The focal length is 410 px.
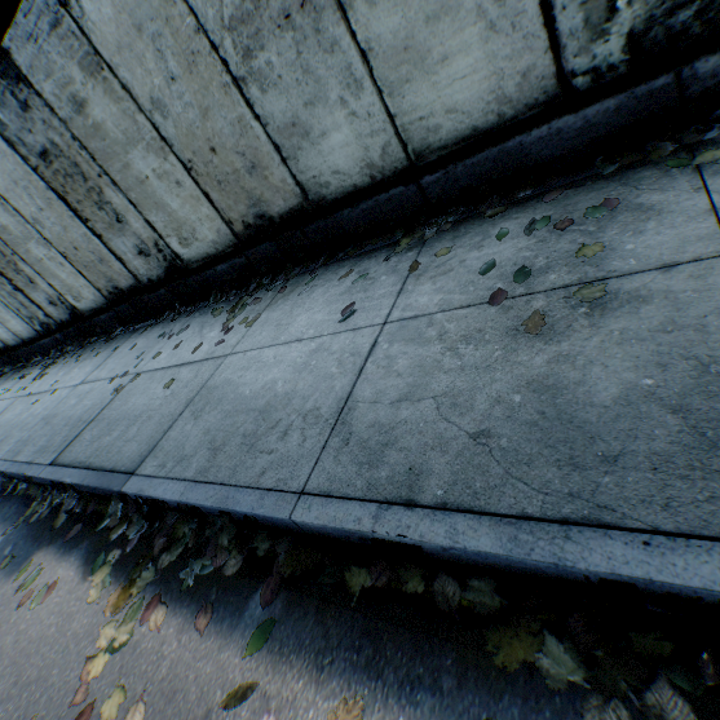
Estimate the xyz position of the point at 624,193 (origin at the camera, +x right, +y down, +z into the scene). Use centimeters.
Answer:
(168, -106, 263)

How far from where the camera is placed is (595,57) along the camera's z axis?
8.78 feet

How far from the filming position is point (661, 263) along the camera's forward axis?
204 centimetres

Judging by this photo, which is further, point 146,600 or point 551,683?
point 146,600

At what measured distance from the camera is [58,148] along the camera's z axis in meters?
4.96

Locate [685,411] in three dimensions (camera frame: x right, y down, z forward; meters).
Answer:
(1.13, 0.18, 1.47)

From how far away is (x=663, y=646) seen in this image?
122cm

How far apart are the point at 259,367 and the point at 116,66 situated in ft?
11.0

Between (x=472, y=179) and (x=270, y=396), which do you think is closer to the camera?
(x=270, y=396)

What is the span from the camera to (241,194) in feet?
14.7

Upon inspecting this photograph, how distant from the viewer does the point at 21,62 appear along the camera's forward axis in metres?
4.26

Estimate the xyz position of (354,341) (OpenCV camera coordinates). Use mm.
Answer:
(-40, -135, 2976)

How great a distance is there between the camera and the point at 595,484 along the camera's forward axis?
1.45 metres

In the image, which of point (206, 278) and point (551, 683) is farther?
point (206, 278)

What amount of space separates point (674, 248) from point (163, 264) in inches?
231

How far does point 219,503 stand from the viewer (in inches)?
94.7

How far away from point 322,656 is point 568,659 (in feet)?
3.00

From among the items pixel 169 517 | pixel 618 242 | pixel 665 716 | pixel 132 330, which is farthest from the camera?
pixel 132 330

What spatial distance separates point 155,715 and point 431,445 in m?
1.71

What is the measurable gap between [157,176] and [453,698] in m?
5.38

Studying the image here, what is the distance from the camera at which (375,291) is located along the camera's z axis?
3408 mm

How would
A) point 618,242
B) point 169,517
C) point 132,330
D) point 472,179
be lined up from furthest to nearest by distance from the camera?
point 132,330 > point 472,179 > point 169,517 > point 618,242

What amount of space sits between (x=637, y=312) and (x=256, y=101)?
11.6ft
